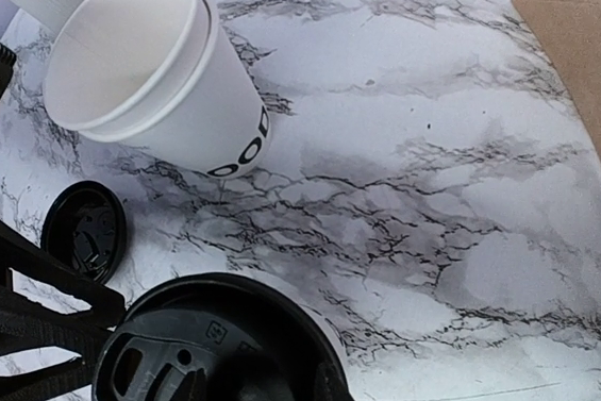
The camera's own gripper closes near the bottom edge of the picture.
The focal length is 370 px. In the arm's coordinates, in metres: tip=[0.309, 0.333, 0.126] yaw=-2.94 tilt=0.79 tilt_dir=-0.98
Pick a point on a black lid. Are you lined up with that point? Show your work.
Black lid: at (86, 228)
Going straight down, the gripper lands at: (260, 387)
Gap right in the image: about -0.193 m
Gap up in the image: about 0.080 m
Image right, in the arm's axes = (cos(yaw), sin(yaw)) = (cos(-2.94), sin(-2.94)) = (-0.980, -0.200)
Image up, in the arm's axes = (-sin(yaw), cos(yaw)) = (0.200, -0.980)
Move = gap right * image right + gap up * image up = -0.193 * (-0.980, -0.200) + 0.080 * (0.200, -0.980) = (0.205, -0.040) m
Goal = tip + move = (0.309, 0.333) + (0.205, -0.040) = (0.514, 0.293) m
Length of the move = sqrt(0.205^2 + (-0.040)^2) = 0.209 m
Lined up (within 0.02 m)? 0.209 >= 0.02, so no
